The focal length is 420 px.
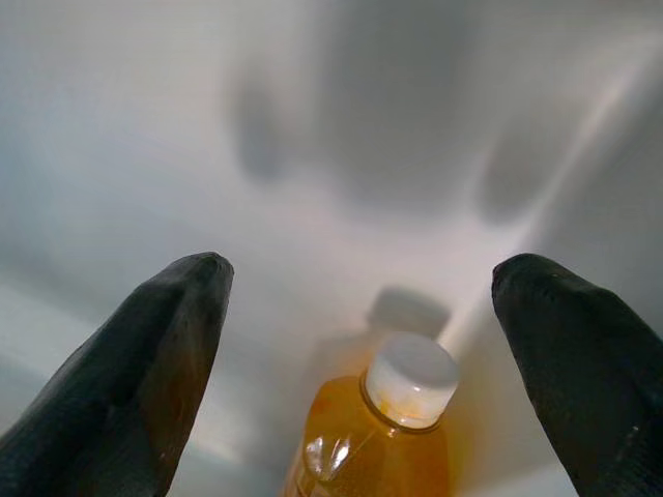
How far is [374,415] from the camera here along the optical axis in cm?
13.4

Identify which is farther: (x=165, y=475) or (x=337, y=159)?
(x=337, y=159)

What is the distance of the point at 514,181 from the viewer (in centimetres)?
13.1

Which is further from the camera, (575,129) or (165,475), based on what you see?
(575,129)

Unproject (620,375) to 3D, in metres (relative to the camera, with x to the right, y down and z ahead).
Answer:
(0.043, 0.020, 0.061)

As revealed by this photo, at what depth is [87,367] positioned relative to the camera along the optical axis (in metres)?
0.059

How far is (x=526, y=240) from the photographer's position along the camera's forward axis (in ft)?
0.435

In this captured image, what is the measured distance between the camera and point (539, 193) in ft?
0.420

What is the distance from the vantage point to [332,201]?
152 mm

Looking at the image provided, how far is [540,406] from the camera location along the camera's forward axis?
7.9 centimetres

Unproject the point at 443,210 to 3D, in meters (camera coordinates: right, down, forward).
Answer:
(0.039, -0.011, 0.141)

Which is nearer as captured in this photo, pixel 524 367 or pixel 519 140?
pixel 524 367

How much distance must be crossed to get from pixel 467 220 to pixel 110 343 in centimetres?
11.4

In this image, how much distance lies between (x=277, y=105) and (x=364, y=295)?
78 mm

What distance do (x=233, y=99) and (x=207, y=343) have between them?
0.096 metres

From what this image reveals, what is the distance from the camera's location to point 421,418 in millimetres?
129

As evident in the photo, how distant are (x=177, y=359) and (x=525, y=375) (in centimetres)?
6.8

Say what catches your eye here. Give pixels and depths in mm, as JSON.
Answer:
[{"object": "orange drink bottle", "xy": [379, 445], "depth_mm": 131}]
